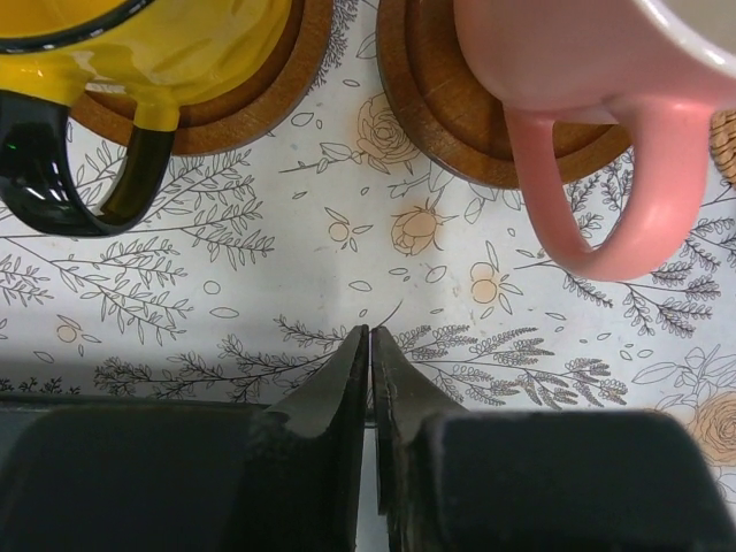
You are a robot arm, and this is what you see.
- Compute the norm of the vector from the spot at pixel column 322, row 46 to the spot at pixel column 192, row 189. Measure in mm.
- about 70mm
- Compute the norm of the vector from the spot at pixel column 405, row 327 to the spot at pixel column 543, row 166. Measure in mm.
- about 84mm
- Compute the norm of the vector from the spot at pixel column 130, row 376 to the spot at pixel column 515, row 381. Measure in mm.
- about 162mm
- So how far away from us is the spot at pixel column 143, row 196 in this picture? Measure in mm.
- about 122mm
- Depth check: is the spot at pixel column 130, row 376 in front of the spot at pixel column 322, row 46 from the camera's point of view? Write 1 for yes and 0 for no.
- 0
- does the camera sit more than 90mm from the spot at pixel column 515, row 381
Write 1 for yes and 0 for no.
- 1
